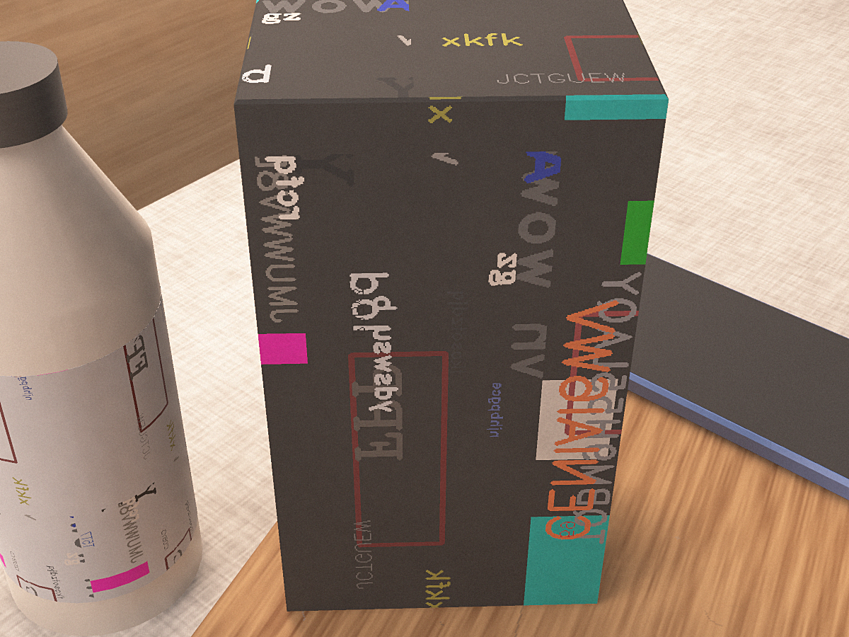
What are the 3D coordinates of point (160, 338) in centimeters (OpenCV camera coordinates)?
(-7.0, 0.5, 30.7)

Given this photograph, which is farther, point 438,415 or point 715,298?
point 715,298

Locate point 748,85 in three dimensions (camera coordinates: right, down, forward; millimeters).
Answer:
(181, -130, 641)

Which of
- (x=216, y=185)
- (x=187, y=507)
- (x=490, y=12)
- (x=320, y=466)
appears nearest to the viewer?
(x=490, y=12)

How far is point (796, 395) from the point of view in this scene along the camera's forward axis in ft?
1.348

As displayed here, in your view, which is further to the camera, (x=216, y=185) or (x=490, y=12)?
(x=216, y=185)

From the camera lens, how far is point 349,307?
0.906ft

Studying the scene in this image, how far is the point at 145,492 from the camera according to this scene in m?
0.318

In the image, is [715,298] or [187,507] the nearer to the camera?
[187,507]

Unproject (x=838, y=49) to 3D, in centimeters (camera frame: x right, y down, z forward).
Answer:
(24.5, -16.0, 68.1)

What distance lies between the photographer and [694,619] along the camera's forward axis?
1.120ft

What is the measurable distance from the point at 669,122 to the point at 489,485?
0.346 metres

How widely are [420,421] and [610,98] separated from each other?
100mm

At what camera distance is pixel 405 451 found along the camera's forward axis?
30.5cm

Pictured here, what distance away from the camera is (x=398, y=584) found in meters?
0.337

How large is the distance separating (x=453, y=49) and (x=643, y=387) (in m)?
0.190

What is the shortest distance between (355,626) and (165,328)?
0.344 ft

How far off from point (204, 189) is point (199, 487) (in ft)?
0.658

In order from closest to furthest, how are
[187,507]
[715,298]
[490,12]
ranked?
1. [490,12]
2. [187,507]
3. [715,298]

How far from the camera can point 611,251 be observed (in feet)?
0.883

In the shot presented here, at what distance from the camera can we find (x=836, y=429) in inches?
15.60

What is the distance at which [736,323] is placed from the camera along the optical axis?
1.460ft

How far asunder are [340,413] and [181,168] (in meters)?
0.382
